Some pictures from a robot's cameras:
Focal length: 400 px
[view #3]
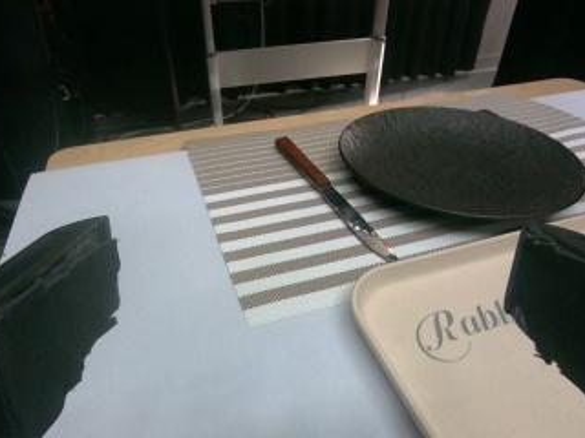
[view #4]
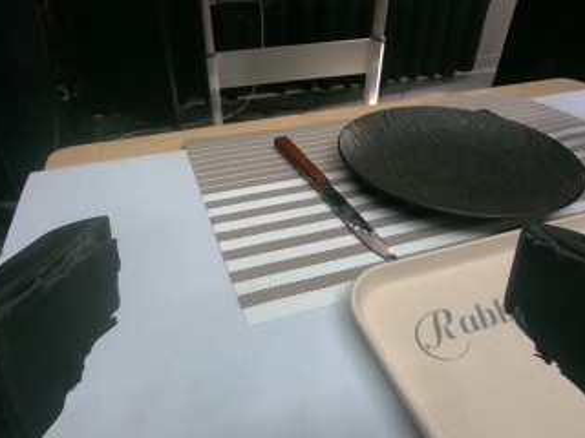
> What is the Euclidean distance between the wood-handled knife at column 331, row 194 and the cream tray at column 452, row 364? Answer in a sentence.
The real-world distance between the wood-handled knife at column 331, row 194 and the cream tray at column 452, row 364 is approximately 6.7 inches.
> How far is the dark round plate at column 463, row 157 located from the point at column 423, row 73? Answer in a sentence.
Measured in 3D, the distance from the dark round plate at column 463, row 157 to the point at column 423, row 73 is 94.1 inches.
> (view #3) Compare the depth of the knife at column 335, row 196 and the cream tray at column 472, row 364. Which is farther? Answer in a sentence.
Between the cream tray at column 472, row 364 and the knife at column 335, row 196, the one that lies farther from the camera is the knife.
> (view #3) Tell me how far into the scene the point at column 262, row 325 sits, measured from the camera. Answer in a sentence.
The point at column 262, row 325 is at a depth of 9.2 inches.
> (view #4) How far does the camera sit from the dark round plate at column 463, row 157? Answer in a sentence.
From the lens, the dark round plate at column 463, row 157 is about 15.1 inches away.
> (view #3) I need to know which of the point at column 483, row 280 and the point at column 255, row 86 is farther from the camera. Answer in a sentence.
Given the point at column 483, row 280 and the point at column 255, row 86, the farther one from the lens is the point at column 255, row 86.
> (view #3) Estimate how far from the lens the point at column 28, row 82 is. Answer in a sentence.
The scene depth at the point at column 28, row 82 is 46.3 inches.
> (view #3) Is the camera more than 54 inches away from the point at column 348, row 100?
yes
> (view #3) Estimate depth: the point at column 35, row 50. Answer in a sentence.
From the lens, the point at column 35, row 50 is about 45.8 inches away.
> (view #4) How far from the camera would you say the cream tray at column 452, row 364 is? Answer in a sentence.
From where the picture was taken, the cream tray at column 452, row 364 is about 8.3 inches away.
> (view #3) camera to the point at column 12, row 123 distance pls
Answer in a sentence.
The point at column 12, row 123 is at a depth of 45.8 inches.
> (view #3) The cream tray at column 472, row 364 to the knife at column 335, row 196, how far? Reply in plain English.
Straight-line distance, the cream tray at column 472, row 364 to the knife at column 335, row 196: 6.7 inches.
